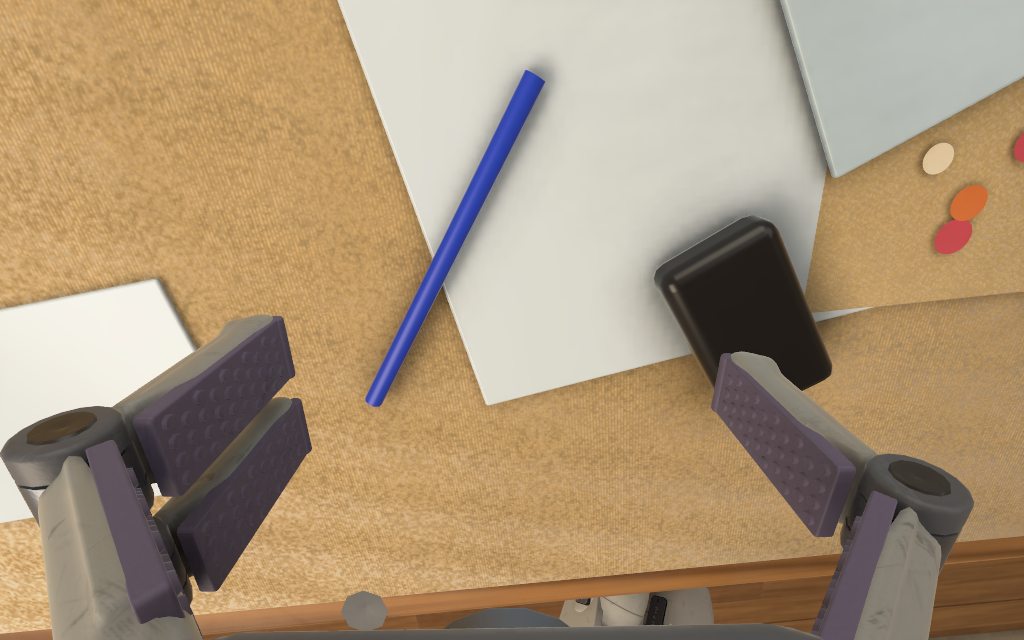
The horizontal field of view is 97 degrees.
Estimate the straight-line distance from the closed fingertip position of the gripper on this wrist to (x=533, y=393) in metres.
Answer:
0.185

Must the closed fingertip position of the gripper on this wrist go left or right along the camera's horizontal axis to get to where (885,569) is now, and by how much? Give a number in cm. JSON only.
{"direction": "right", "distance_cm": 5.5}

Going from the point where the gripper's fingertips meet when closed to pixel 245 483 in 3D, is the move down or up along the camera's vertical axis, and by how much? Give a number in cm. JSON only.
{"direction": "down", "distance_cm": 2.0}

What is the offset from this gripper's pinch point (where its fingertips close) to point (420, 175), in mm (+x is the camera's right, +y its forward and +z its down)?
(-50, 121, -99)

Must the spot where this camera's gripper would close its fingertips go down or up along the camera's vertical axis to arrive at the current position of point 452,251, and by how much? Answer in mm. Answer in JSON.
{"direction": "up", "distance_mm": 57}

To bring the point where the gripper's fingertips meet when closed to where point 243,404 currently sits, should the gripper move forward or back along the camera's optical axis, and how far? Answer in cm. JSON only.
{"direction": "back", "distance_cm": 2.7}

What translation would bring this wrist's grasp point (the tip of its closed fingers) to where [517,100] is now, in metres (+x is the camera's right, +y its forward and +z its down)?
(0.004, 0.097, -0.129)

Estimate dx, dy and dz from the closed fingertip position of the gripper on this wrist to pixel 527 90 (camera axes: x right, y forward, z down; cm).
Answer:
(0.9, 9.5, -13.3)

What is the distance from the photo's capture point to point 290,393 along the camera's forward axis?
1.025 feet

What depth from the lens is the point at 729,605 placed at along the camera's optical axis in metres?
1.589

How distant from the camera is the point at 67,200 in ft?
0.842

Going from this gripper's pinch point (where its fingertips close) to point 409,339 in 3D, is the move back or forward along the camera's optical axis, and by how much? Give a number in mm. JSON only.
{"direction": "forward", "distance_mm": 150}

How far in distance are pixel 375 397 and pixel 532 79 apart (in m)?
0.210

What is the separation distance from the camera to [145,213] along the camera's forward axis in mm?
261

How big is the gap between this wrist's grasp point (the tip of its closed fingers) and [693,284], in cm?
16.2

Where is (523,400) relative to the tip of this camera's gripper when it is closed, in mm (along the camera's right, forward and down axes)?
(9, 189, 39)

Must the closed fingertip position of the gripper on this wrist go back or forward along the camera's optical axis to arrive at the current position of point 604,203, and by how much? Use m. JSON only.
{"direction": "forward", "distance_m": 0.130}

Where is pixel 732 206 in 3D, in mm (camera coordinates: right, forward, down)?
(129, 264, -66)
